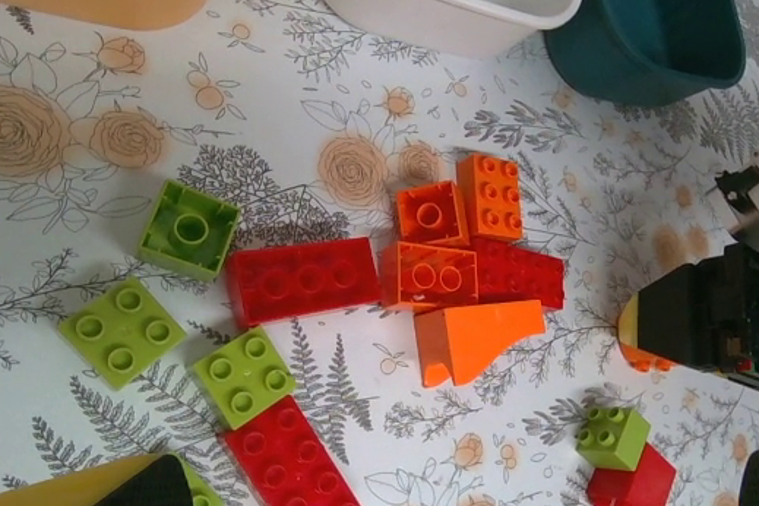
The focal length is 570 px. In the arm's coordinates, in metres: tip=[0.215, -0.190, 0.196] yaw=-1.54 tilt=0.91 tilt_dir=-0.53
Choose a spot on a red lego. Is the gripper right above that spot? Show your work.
Red lego: at (277, 448)
Where the gripper would land: (231, 455)
Offset right in the image ≈ 0.018 m
Offset up in the image ≈ 0.003 m
Image right, in the arm's axes = (cos(yaw), sin(yaw)) = (cos(-1.54), sin(-1.54)) = (0.031, -1.000)
Image up, in the arm's axes = (-sin(yaw), cos(yaw)) = (1.000, 0.031)
Move = offset right * image right + offset up * image up = 0.018 * (0.031, -1.000) + 0.003 * (1.000, 0.031) = (0.004, -0.018) m
New position = tip + move = (0.215, -0.190) + (0.004, -0.018) = (0.219, -0.208) m
Distance to move = sqrt(0.004^2 + (-0.018)^2) = 0.018 m
Lined up (within 0.02 m)? 0.018 < 0.02, so yes
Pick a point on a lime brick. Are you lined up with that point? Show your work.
Lime brick: at (123, 328)
Where the gripper would land: (231, 455)
Offset right in the image ≈ -0.044 m
Offset up in the image ≈ 0.047 m
Image right, in the arm's axes = (cos(yaw), sin(yaw)) = (cos(-1.54), sin(-1.54)) = (0.031, -1.000)
Image up, in the arm's axes = (-sin(yaw), cos(yaw)) = (1.000, 0.031)
Move = offset right * image right + offset up * image up = -0.044 * (0.031, -1.000) + 0.047 * (1.000, 0.031) = (0.046, 0.045) m
New position = tip + move = (0.215, -0.190) + (0.046, 0.045) = (0.261, -0.145) m
Distance to move = sqrt(0.046^2 + 0.045^2) = 0.064 m
Lined up (within 0.02 m)? 0.064 >= 0.02, so no
